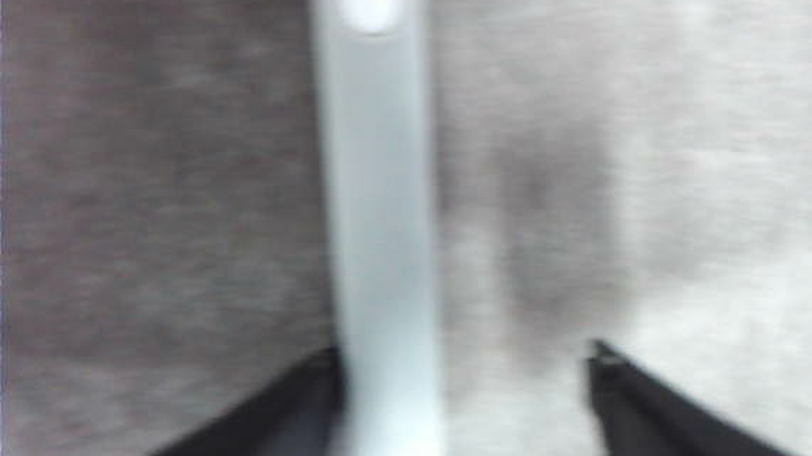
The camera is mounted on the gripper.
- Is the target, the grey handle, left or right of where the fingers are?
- Left.
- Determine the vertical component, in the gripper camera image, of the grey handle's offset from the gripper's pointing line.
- Up by 1.0 in.
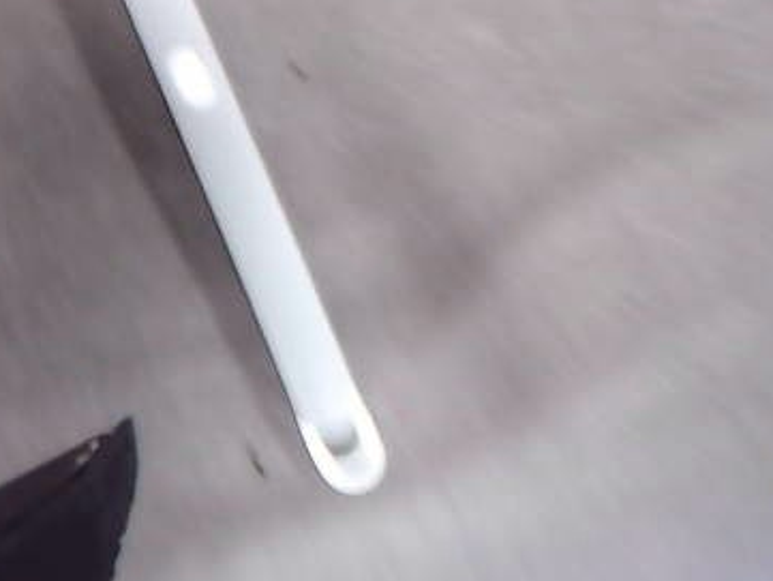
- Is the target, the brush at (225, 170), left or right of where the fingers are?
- Left.
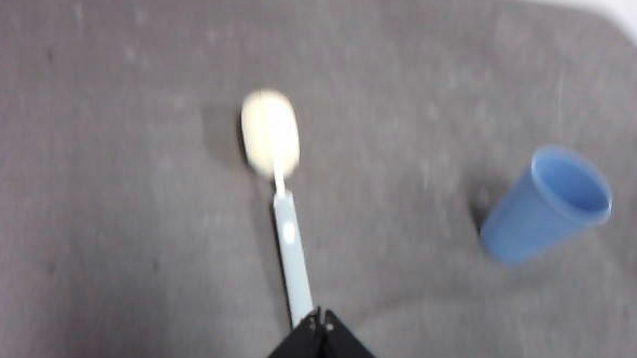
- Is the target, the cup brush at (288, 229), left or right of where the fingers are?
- Left.
